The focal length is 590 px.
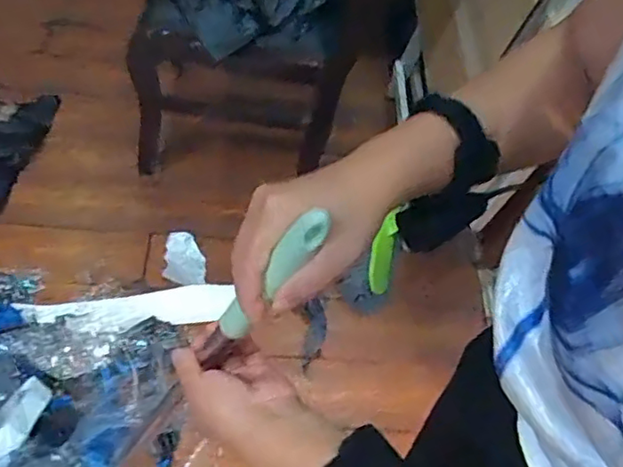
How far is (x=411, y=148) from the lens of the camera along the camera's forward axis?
15.09 inches

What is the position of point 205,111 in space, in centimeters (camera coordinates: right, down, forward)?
(-25.6, -29.3, 141.5)

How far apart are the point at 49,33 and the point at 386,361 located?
130.8cm

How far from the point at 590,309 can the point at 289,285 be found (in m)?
0.162

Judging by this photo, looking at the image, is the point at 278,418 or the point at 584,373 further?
the point at 278,418

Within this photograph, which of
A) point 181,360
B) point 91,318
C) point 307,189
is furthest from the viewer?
point 91,318

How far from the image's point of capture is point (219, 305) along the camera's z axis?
128.5cm

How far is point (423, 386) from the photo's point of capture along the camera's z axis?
1.300 meters

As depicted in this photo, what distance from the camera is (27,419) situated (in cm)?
103.5

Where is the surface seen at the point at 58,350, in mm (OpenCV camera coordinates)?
(-499, 229, 1139)

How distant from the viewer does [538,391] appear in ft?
1.050

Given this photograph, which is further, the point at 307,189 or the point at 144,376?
the point at 144,376

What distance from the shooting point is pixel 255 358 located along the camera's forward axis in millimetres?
458

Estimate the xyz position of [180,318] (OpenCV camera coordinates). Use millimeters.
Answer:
(-280, 182, 1252)

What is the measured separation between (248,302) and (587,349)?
0.187m

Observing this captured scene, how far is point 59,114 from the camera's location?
1.430m

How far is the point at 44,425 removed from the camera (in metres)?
1.042

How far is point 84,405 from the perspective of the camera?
1082 mm

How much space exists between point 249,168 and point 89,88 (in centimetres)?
47.3

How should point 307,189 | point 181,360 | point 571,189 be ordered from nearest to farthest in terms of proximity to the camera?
1. point 571,189
2. point 307,189
3. point 181,360

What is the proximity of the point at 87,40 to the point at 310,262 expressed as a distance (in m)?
1.578

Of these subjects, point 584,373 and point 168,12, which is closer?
point 584,373

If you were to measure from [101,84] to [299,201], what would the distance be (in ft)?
4.368
